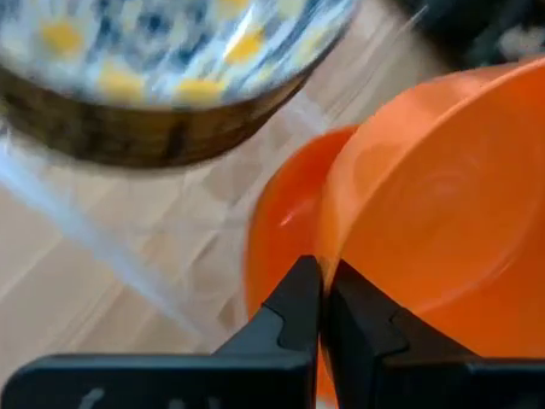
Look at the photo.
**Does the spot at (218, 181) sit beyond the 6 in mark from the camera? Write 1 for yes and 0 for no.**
1

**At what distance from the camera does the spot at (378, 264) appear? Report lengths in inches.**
5.5 in or so.

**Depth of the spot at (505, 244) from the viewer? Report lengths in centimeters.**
That's 15.3 cm.

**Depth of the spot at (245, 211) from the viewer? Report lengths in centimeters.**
Depth: 36.9 cm.

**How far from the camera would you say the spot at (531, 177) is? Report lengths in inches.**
Somewhere near 5.6 in.

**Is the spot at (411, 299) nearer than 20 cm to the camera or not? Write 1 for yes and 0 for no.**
1

